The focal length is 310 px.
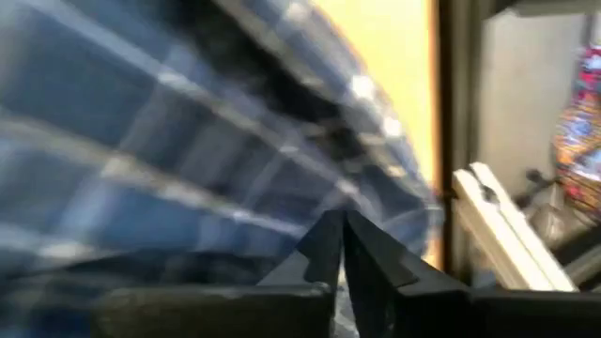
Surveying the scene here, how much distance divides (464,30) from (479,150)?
0.221 feet

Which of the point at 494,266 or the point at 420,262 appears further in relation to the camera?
the point at 494,266

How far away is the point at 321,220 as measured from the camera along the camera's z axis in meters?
0.09

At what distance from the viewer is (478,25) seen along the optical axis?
143mm

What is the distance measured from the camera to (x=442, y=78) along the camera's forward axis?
0.480ft

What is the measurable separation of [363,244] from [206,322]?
48 mm

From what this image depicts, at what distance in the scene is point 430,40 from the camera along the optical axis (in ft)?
0.45

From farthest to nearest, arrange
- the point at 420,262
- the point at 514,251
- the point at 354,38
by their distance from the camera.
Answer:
1. the point at 514,251
2. the point at 354,38
3. the point at 420,262

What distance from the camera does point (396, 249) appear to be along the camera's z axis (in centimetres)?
7.4

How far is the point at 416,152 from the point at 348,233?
0.09 meters

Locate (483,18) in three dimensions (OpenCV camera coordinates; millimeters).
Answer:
(86, -73, 143)

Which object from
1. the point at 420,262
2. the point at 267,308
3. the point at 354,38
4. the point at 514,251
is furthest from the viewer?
the point at 514,251

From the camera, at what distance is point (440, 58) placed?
14.2 cm

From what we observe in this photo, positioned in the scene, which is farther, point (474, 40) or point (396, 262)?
point (474, 40)

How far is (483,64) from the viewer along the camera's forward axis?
152 millimetres

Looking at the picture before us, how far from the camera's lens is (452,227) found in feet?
0.61

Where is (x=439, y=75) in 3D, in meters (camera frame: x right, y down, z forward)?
(0.066, -0.046, 0.145)

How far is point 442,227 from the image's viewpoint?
186mm

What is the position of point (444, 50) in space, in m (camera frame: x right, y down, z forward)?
(0.066, -0.057, 0.141)

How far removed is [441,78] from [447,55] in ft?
0.03

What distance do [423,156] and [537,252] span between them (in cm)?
7.5

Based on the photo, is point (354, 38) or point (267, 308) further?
point (354, 38)

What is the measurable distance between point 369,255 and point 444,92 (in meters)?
0.11
